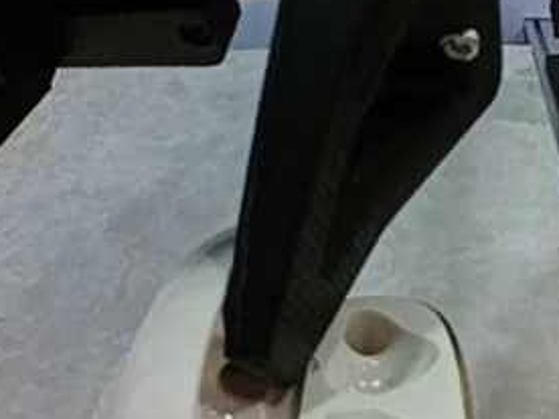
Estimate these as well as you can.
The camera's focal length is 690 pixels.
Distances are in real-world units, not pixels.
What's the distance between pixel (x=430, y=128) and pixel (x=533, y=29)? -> 74.4 cm
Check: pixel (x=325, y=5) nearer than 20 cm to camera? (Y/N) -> Y
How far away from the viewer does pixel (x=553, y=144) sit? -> 58.1 cm
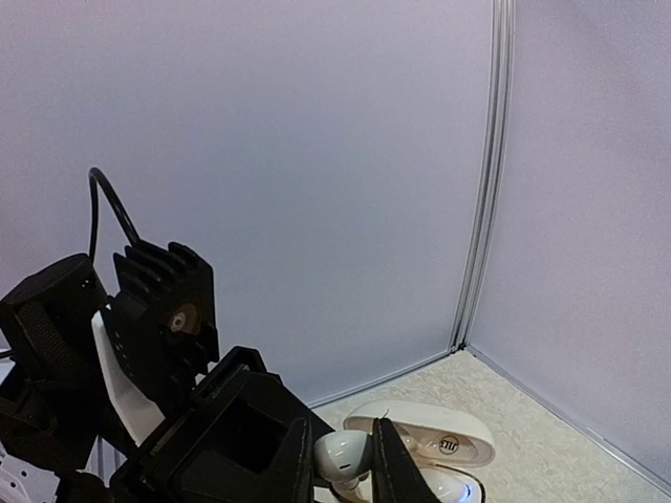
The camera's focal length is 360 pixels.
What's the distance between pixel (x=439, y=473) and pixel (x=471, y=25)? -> 68.8 cm
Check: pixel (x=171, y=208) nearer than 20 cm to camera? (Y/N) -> N
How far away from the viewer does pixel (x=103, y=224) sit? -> 37.5 cm
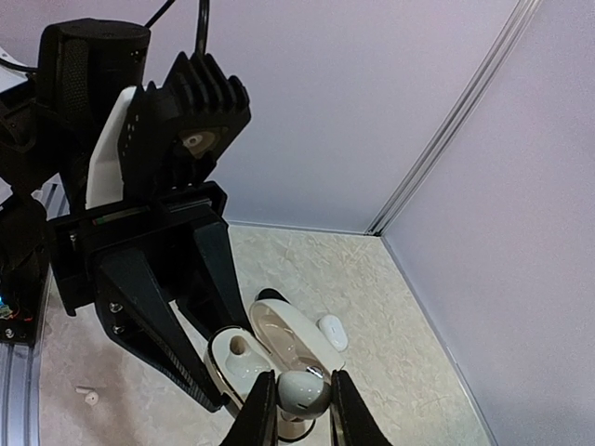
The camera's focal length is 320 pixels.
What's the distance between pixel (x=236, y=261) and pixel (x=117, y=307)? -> 41.6 cm
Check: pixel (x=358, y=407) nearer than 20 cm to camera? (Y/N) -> Y
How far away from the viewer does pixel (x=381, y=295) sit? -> 63.7 cm
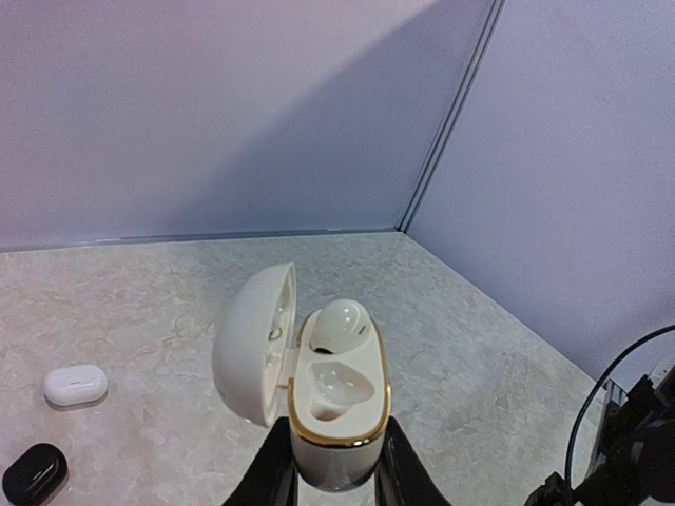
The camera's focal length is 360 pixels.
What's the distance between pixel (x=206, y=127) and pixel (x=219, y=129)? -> 2.6 cm
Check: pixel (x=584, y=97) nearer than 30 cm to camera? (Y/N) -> N
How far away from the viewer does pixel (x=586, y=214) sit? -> 70.0 cm
